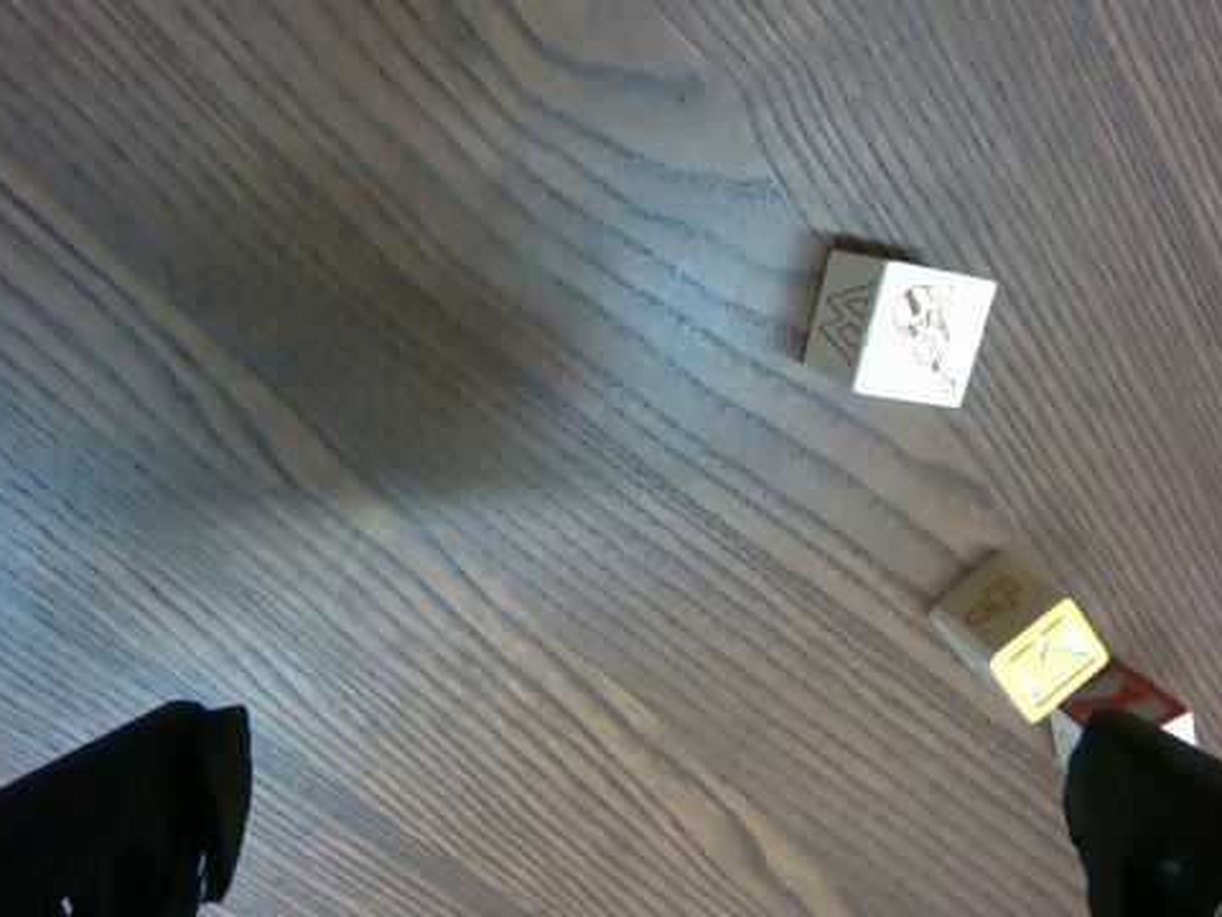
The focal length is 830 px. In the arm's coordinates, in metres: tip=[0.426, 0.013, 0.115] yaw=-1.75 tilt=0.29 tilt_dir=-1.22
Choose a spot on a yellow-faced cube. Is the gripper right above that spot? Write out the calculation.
Yellow-faced cube: at (1011, 622)
Spot straight below the gripper: (502, 449)
Gap right in the picture ≈ 0.136 m
Gap up in the picture ≈ -0.051 m
Picture right, in the arm's axes = (cos(yaw), sin(yaw)) = (cos(-1.75), sin(-1.75)) = (-0.178, -0.984)
Picture up, in the arm's axes = (-sin(yaw), cos(yaw)) = (0.984, -0.178)
Move = gap right × picture right + gap up × picture up = 0.136 × (-0.178, -0.984) + (-0.051) × (0.984, -0.178) = (-0.074, -0.125) m
Goal = tip + move = (0.426, 0.013) + (-0.074, -0.125) = (0.352, -0.112) m
Length of the move = √((-0.074)² + (-0.125)²) = 0.145 m
Lined up (within 0.02 m)? 0.145 ≥ 0.02, so no
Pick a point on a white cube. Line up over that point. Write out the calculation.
White cube: at (897, 327)
Spot straight below the gripper: (502, 449)
Gap right in the picture ≈ 0.087 m
Gap up in the picture ≈ 0.033 m
Picture right, in the arm's axes = (cos(yaw), sin(yaw)) = (cos(-1.75), sin(-1.75)) = (-0.178, -0.984)
Picture up, in the arm's axes = (-sin(yaw), cos(yaw)) = (0.984, -0.178)
Move = gap right × picture right + gap up × picture up = 0.087 × (-0.178, -0.984) + 0.033 × (0.984, -0.178) = (0.017, -0.091) m
Goal = tip + move = (0.426, 0.013) + (0.017, -0.091) = (0.443, -0.078) m
Length of the move = √(0.017² + (-0.091)²) = 0.093 m
Lined up before the move (within 0.02 m)? 0.093 ≥ 0.02, so no
